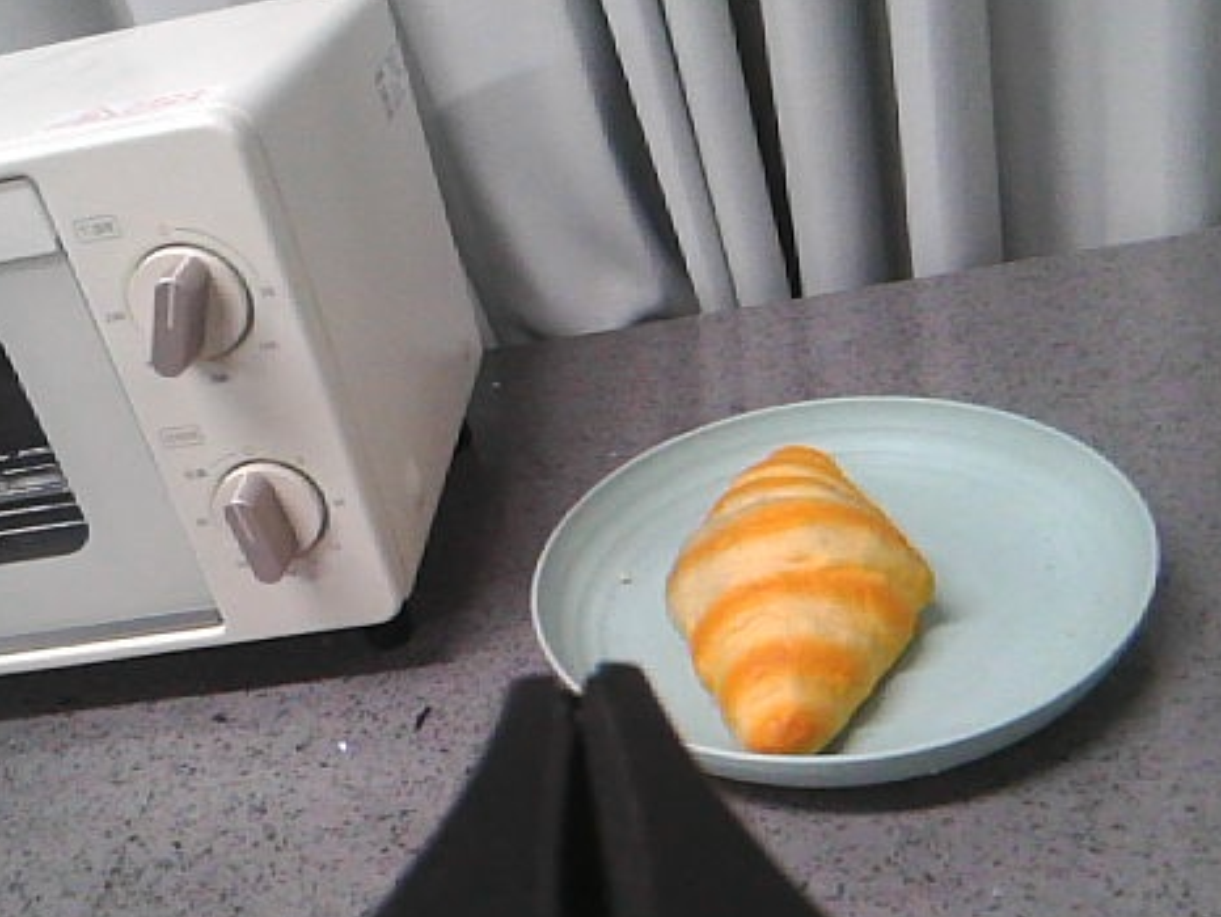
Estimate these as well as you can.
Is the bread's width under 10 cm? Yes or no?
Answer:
Yes.
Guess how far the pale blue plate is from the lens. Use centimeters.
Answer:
Its depth is about 43.9 cm.
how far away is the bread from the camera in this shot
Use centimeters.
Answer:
The depth is 38.1 cm.
